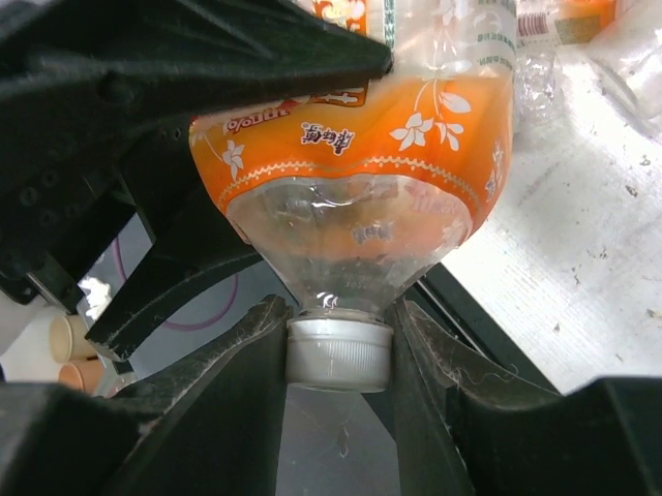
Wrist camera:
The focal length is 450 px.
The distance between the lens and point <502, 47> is 13 centimeters.
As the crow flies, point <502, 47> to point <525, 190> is 29 centimeters.
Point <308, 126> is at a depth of 13 centimeters.
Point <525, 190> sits 39 centimeters from the camera.
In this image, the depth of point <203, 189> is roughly 20 centimeters.
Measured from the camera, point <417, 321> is 11 centimeters away.
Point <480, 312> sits 42 centimeters from the camera.
